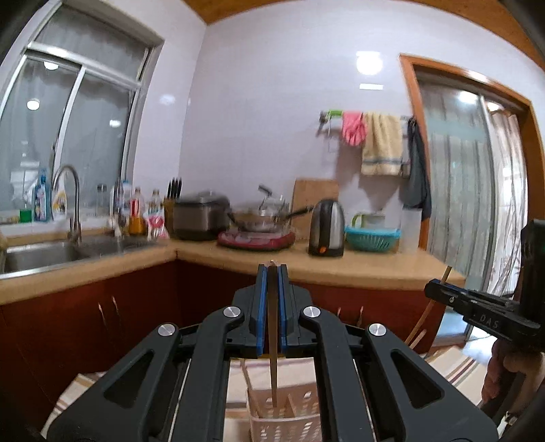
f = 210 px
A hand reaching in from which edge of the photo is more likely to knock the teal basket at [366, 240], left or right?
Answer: Right.
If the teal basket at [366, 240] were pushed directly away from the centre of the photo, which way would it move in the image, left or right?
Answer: Right.
